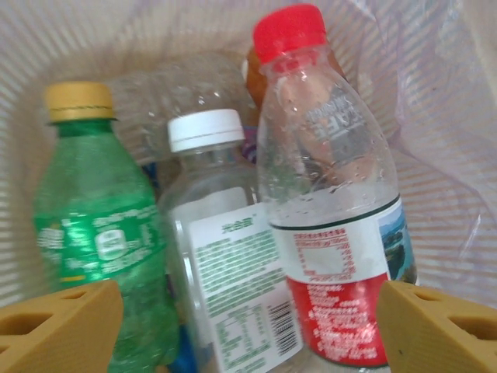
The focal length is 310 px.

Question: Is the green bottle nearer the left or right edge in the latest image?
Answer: left

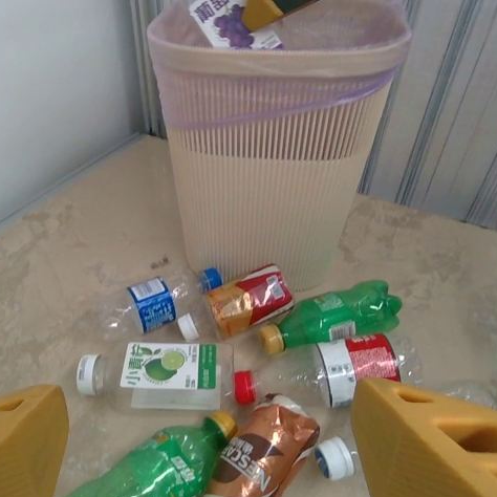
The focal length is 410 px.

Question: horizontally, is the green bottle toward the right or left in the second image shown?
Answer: right

